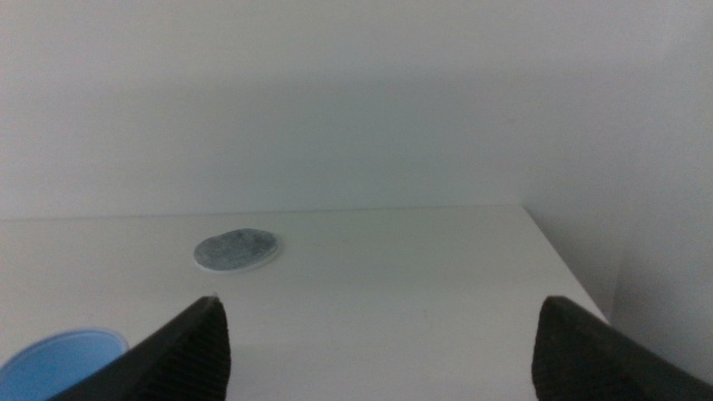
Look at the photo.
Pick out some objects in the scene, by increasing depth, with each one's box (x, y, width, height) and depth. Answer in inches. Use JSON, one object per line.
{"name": "blue bowl", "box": [0, 329, 128, 72], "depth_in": 12.4}
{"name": "gray sponge", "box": [194, 228, 86, 45], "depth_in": 22.2}

